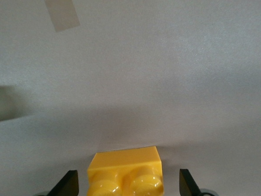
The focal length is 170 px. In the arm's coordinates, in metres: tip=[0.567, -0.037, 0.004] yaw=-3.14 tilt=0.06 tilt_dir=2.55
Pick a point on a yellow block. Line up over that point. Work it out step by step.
Yellow block: pixel (126, 179)
Spot straight below the gripper: (129, 172)
Gap right in the image: about -0.002 m
Gap up in the image: about 0.005 m (as if seen from straight overhead; perspective puts the point's pixel below the landing spot)
Image right, in the arm's axes = (cos(yaw), sin(yaw)) = (cos(-3.14), sin(-3.14)) = (-1.000, -0.002)
Image up, in the arm's axes = (-sin(yaw), cos(yaw)) = (0.002, -1.000)
Move = gap right * image right + gap up * image up = -0.002 * (-1.000, -0.002) + 0.005 * (0.002, -1.000) = (0.002, -0.005) m
Goal = tip + move = (0.567, -0.037) + (0.002, -0.005) = (0.569, -0.042) m
Length of the move = sqrt(0.002^2 + (-0.005)^2) = 0.005 m
Lined up before the move (within 0.02 m)? 0.005 < 0.02, so yes
